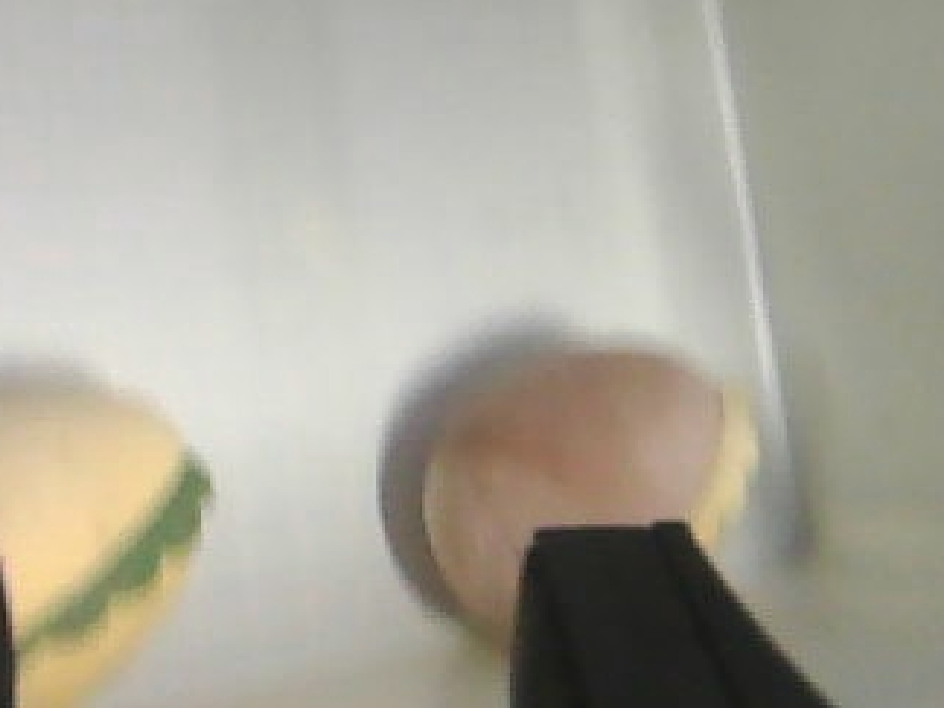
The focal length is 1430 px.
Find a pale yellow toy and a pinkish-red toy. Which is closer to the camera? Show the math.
Pale yellow toy: pixel (30, 531), depth ≈ 31.5 cm
Pinkish-red toy: pixel (569, 482), depth ≈ 38.4 cm
Comparison: 31.5 < 38.4
Answer: pale yellow toy
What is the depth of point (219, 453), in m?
0.407
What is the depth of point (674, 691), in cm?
9.0
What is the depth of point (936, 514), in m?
0.429
